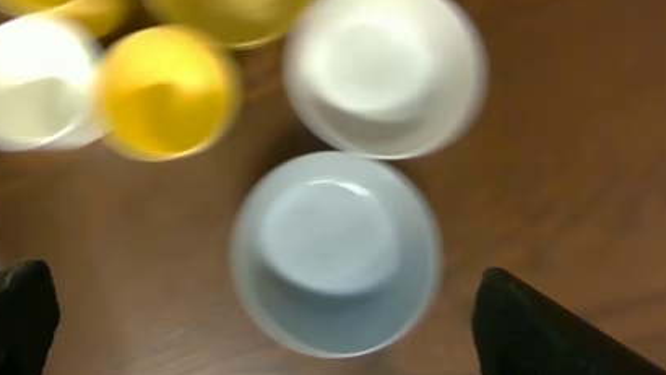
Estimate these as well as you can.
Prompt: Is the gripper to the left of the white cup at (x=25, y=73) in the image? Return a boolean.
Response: False

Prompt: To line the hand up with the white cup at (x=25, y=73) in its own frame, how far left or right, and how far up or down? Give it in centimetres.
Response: The alignment correction needed for the white cup at (x=25, y=73) in the gripper frame is 15.1 cm to the left and 4.6 cm down.

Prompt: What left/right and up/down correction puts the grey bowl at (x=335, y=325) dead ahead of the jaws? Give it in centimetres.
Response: Move 4.8 cm to the right and 18.6 cm down to align with the grey bowl.

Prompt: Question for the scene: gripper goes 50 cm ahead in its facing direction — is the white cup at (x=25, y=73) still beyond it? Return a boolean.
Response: False

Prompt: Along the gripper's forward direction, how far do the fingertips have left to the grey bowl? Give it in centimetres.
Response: Still 17.3 cm.

